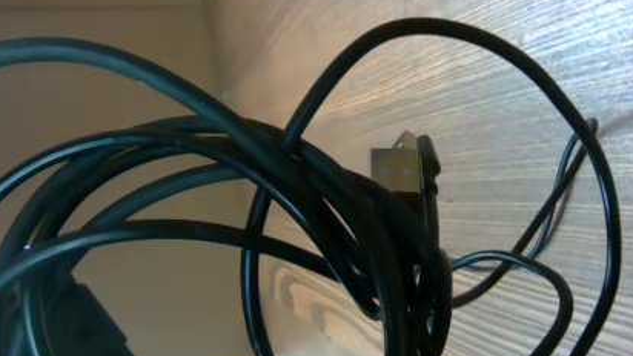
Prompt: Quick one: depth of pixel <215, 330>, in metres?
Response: 0.926 m.

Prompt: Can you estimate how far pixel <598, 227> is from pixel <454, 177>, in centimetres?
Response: 11.5 cm.

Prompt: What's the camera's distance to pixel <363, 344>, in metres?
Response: 0.545 m.

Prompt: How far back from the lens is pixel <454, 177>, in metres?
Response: 0.343 m.

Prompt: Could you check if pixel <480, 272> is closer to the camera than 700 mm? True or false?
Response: True.

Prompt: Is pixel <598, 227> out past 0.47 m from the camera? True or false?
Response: False.

